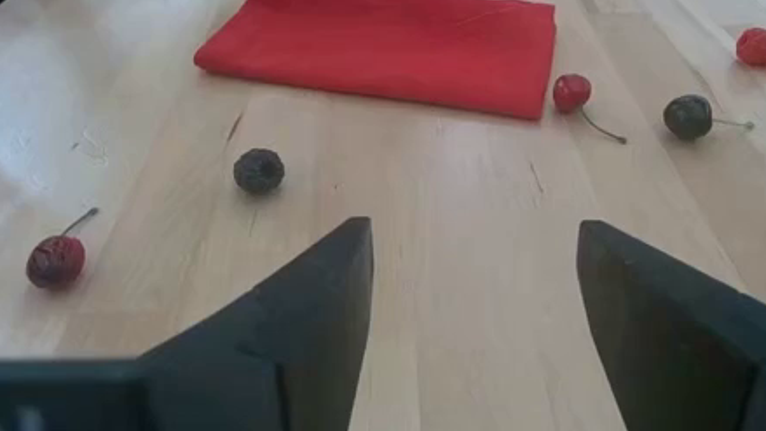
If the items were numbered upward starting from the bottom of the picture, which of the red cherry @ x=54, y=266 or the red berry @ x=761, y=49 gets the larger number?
the red berry
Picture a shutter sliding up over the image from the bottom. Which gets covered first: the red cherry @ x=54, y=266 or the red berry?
the red cherry
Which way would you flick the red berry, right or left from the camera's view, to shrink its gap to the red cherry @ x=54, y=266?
left
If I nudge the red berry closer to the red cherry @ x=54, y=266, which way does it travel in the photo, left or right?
left
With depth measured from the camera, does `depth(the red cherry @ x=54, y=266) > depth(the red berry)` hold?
no
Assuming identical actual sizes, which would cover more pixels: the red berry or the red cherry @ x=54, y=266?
the red cherry
